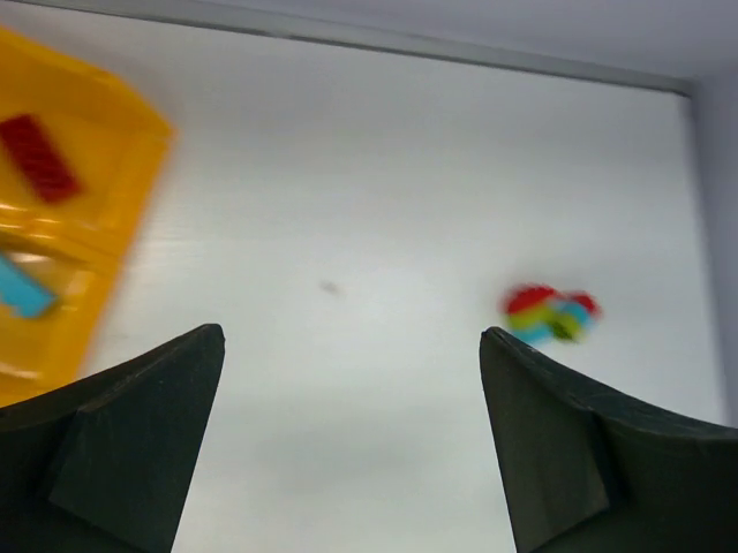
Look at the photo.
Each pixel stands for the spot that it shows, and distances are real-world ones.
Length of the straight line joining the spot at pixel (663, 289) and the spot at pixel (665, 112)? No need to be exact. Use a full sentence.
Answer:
From the spot at pixel (663, 289) to the spot at pixel (665, 112) it is 11 inches.
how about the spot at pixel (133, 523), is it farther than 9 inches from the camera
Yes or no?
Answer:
No
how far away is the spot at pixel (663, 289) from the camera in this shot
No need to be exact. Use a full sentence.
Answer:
The z-distance from the camera to the spot at pixel (663, 289) is 26 inches.
